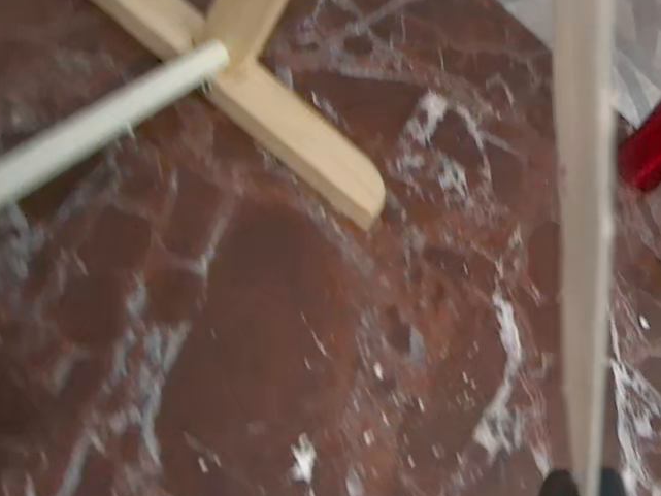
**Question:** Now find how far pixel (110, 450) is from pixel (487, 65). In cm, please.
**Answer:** Close to 35.0 cm.

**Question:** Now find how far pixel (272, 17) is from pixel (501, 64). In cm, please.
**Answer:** Close to 23.2 cm.

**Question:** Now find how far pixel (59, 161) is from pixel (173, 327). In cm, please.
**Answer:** Close to 7.7 cm.

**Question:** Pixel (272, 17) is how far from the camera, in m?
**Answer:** Its depth is about 0.372 m.

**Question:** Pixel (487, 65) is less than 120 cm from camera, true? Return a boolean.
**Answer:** True

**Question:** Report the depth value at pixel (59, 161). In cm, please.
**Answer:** 33.1 cm from the camera.

